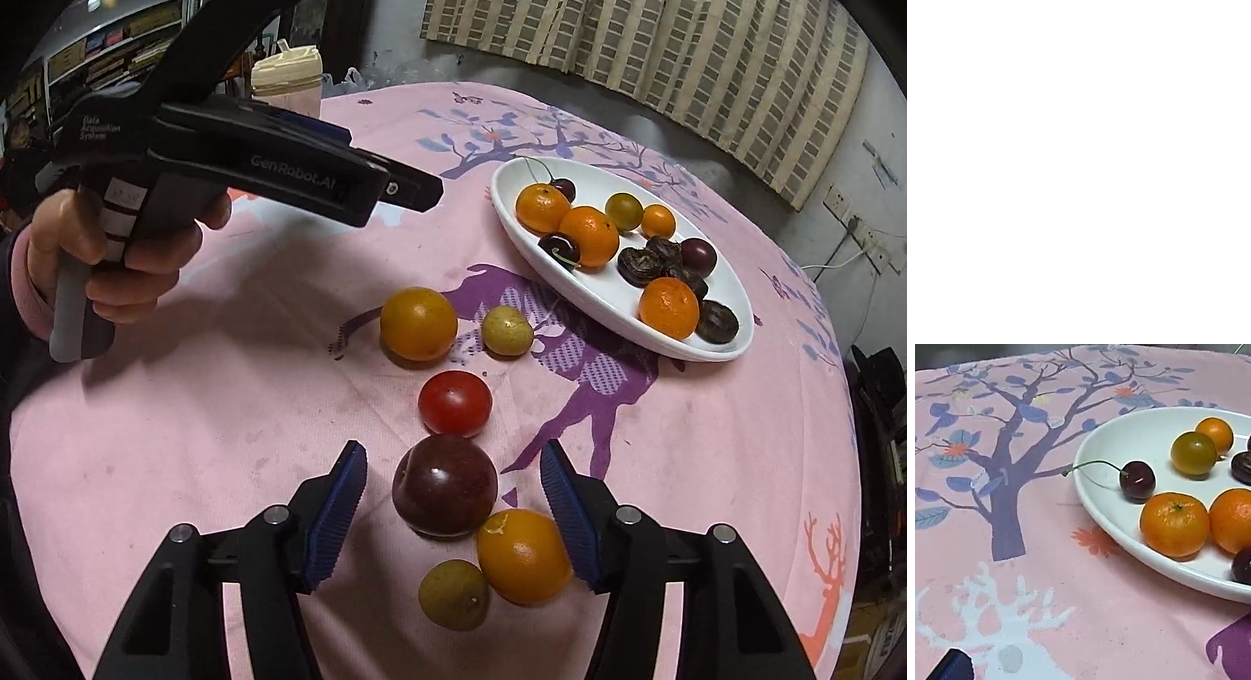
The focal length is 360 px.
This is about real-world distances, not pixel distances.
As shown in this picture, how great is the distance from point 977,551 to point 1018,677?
100 millimetres

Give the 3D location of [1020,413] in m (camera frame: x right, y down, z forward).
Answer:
(-0.075, -0.117, 0.416)

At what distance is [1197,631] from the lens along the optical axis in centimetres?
18.1

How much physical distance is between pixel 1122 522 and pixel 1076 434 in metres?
0.162

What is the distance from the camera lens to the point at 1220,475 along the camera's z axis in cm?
29.9

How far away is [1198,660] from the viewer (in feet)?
0.547

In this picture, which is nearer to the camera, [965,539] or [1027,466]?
[965,539]

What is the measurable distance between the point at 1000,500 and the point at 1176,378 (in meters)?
0.383

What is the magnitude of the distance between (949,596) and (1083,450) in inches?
5.73

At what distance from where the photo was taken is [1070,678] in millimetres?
165

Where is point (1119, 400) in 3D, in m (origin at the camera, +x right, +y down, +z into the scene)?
(0.044, -0.142, 0.441)

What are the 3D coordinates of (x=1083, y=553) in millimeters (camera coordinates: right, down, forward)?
(0, 27, 230)

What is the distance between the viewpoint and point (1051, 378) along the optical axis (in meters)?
0.507

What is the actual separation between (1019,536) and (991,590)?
0.049 m

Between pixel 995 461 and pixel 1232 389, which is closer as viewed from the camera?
pixel 995 461

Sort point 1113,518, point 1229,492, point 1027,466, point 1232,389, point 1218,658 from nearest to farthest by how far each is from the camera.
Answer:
point 1218,658
point 1229,492
point 1113,518
point 1027,466
point 1232,389

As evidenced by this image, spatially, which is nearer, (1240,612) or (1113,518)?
(1240,612)

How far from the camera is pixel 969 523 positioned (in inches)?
10.35

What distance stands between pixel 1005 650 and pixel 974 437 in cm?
26.1

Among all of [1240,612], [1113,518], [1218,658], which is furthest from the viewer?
[1113,518]

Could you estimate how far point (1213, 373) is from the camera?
0.561 metres

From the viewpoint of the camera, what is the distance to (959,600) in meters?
0.206

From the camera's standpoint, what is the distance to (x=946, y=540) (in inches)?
9.80
